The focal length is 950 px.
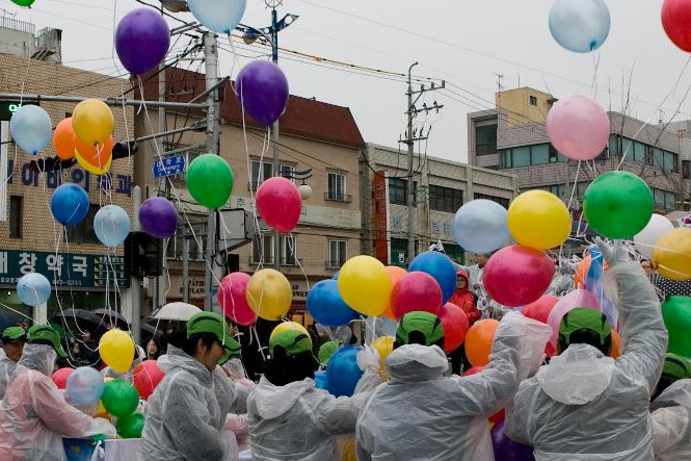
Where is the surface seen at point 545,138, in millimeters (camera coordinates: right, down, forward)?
(9580, -4445, 47228)

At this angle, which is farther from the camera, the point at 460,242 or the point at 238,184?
the point at 238,184

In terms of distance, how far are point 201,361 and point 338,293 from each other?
1281 mm

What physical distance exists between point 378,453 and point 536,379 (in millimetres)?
824

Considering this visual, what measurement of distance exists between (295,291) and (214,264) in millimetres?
24637

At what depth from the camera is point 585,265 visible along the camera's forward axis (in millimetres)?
5235

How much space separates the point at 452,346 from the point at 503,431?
933 millimetres

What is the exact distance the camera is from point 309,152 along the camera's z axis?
35876 mm

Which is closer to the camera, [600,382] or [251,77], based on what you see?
[600,382]

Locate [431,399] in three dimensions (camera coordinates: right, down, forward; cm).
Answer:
(38, 76, 437)

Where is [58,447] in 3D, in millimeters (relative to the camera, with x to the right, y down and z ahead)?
(-1935, 1470, 6284)

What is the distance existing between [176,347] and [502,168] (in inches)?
1796

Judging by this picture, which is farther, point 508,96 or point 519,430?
point 508,96

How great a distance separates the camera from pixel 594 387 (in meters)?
4.03

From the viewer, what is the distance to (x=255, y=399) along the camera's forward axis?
495 cm

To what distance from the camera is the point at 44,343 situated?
643 centimetres

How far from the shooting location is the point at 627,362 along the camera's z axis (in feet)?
13.8

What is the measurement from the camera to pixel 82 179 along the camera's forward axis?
1094 inches

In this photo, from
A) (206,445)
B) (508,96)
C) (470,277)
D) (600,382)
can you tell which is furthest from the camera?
(508,96)

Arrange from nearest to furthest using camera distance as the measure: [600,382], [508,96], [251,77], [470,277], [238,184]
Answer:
[600,382], [251,77], [470,277], [238,184], [508,96]

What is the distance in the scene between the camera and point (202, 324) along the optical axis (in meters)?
5.08

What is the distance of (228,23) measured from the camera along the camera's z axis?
21.5ft

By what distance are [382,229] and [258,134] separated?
796 centimetres
